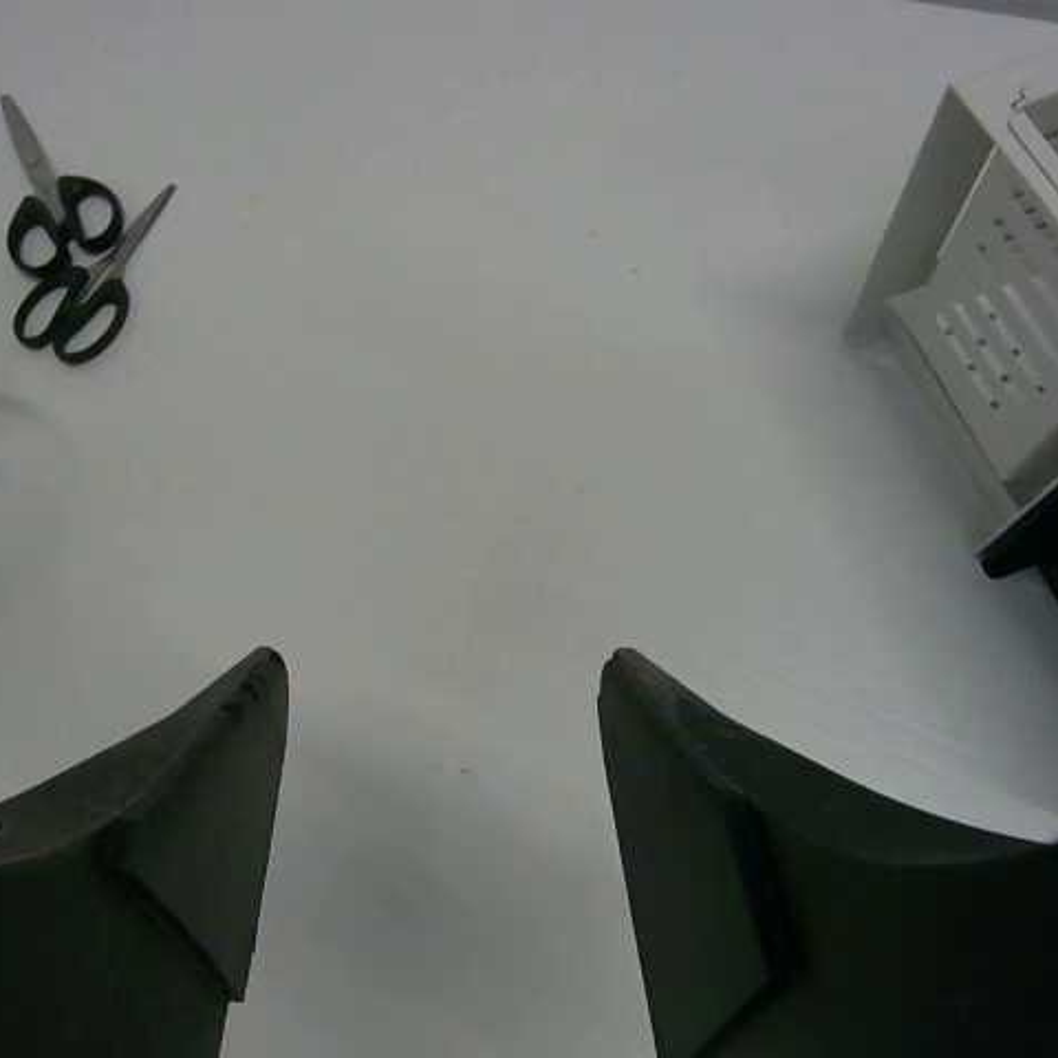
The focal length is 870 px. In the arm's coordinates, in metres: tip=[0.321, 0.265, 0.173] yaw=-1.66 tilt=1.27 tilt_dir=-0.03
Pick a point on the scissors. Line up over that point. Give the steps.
Scissors: pixel (73, 296)
Going straight down, the gripper lands at: (540, 806)
Gap right in the image: about -0.225 m
Gap up in the image: about 0.256 m
Image right, in the arm's axes = (cos(yaw), sin(yaw)) = (cos(-1.66), sin(-1.66)) = (-0.089, -0.996)
Image up, in the arm's axes = (-sin(yaw), cos(yaw)) = (0.996, -0.089)
Move = gap right * image right + gap up * image up = -0.225 * (-0.089, -0.996) + 0.256 * (0.996, -0.089) = (0.275, 0.201) m
Goal = tip + move = (0.321, 0.265) + (0.275, 0.201) = (0.596, 0.466) m
Distance to move = sqrt(0.275^2 + 0.201^2) = 0.341 m
Lined up to begin with (within 0.02 m)? 0.341 >= 0.02, so no
